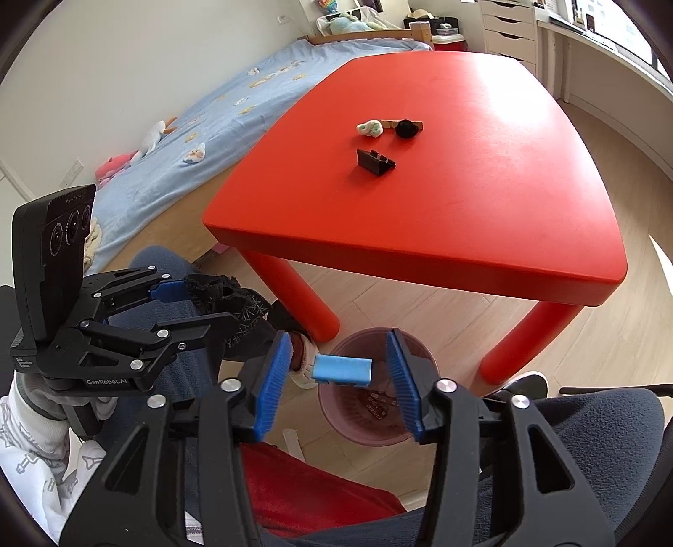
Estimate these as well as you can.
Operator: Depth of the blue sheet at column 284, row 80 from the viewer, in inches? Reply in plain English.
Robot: In camera coordinates, the blue sheet at column 284, row 80 has a depth of 36.1 in.
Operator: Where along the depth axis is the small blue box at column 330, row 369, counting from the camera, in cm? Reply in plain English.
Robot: The distance from the camera to the small blue box at column 330, row 369 is 12.0 cm.
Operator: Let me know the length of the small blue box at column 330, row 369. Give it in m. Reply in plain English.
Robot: The longest measurement of the small blue box at column 330, row 369 is around 0.028 m.
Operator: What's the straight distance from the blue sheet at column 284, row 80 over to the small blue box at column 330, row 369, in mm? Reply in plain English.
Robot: As the crow flies, the blue sheet at column 284, row 80 to the small blue box at column 330, row 369 is 1229 mm.
